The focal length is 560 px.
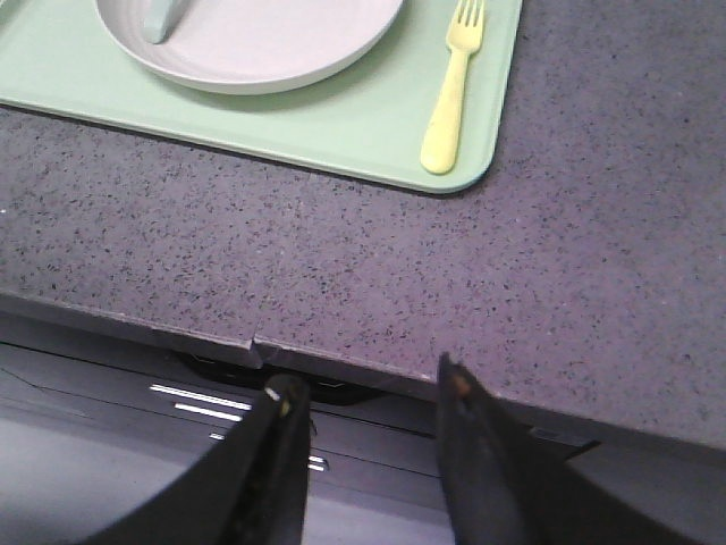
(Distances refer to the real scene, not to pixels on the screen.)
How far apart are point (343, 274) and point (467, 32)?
216 mm

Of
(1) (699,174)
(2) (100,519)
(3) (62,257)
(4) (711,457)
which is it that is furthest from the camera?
(2) (100,519)

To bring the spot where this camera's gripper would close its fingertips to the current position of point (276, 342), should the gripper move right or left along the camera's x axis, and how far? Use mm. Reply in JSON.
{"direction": "left", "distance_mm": 49}

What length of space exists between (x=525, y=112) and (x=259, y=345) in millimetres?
236

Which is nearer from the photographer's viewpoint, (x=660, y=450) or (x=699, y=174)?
(x=660, y=450)

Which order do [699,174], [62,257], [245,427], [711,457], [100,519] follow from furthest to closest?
[100,519] → [699,174] → [62,257] → [711,457] → [245,427]

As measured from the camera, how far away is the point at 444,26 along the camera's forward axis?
42.0 cm

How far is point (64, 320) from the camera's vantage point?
1.088 ft

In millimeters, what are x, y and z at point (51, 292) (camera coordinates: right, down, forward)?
(-176, 19, 322)

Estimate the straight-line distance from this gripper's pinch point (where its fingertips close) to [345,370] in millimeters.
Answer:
194

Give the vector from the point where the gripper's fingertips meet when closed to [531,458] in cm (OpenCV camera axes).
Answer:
(2.1, -0.4, -3.8)

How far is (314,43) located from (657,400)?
31.9 centimetres

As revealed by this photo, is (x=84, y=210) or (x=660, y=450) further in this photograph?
(x=84, y=210)

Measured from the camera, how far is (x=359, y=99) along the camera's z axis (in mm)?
387

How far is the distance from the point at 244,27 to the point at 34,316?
0.806 ft

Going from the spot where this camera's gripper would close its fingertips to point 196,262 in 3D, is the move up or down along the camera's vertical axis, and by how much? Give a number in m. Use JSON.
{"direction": "up", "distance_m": 0.030}

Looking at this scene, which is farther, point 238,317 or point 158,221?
point 158,221

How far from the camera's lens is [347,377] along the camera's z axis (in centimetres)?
31.7

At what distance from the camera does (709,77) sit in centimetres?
39.6

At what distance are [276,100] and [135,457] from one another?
94.5 centimetres

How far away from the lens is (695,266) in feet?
1.067

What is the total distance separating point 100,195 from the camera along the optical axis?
0.353 m

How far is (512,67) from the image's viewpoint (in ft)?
1.319

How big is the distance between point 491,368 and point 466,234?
0.083m

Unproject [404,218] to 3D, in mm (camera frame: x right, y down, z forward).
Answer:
(28, -25, 343)

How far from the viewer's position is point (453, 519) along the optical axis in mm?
102

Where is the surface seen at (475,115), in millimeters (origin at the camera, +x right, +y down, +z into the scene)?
(79, -97, 379)
